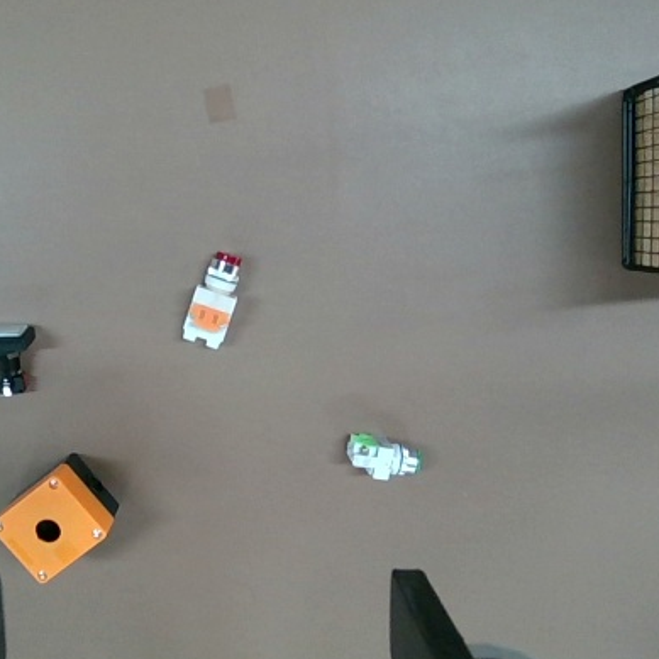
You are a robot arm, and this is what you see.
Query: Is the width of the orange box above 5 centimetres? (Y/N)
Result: Y
